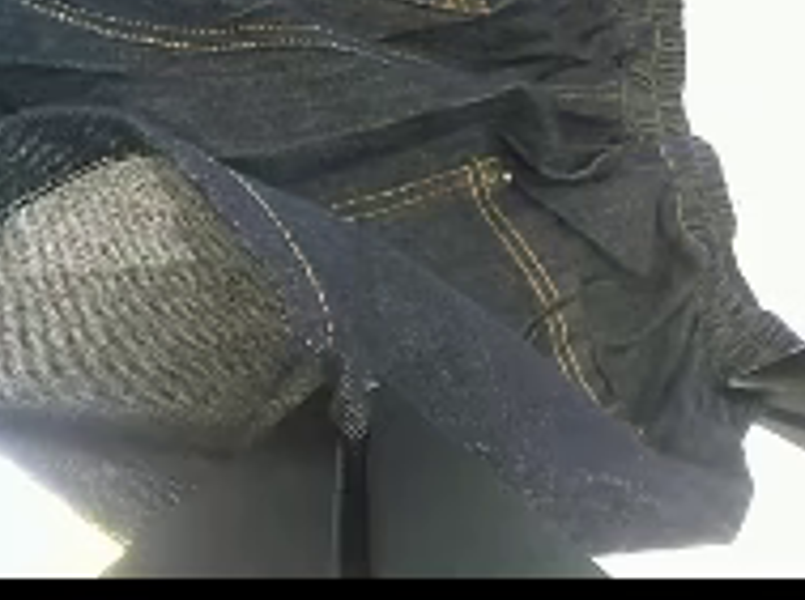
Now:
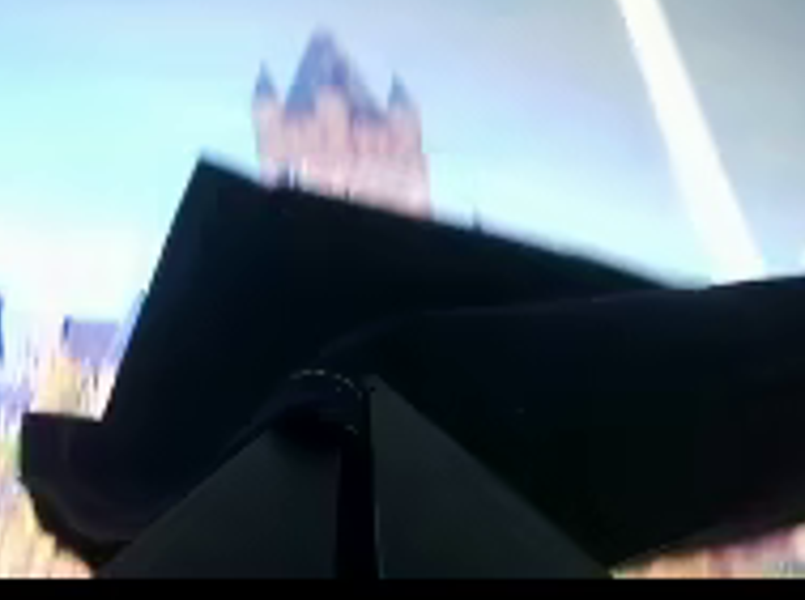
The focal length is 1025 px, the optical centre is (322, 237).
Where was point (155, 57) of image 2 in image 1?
out of view
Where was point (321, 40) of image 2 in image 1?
out of view
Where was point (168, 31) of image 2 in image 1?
out of view
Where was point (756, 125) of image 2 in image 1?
out of view
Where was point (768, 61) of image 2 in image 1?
out of view
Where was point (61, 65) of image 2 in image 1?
out of view
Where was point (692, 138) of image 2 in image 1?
out of view
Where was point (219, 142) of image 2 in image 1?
out of view
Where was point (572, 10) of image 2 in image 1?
out of view
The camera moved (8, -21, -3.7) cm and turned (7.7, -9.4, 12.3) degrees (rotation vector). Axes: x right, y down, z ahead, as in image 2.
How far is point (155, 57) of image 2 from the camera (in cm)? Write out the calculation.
In image 1: out of view, so can't triangulate
Depth ≈ 62.5 cm
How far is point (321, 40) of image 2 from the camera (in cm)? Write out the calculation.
In image 1: out of view, so can't triangulate
Depth ≈ 66.6 cm
